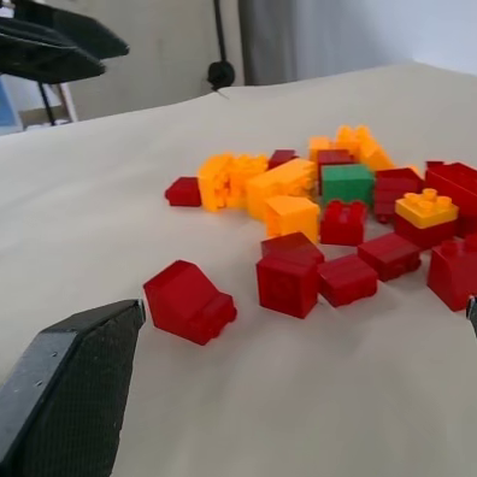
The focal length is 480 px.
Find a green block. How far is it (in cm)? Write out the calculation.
Position in the image: (347, 183)
Opposite edges: (322, 184), (374, 184)
Apparent size = 374 - 322 = 52 px
Physical size: about 4.1 cm
Depth = focal length * physical size / apparent size = 480 * 4.1 / 52 = 37.8 cm
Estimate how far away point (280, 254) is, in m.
0.288
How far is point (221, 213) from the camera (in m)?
0.398
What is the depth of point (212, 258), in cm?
34.2
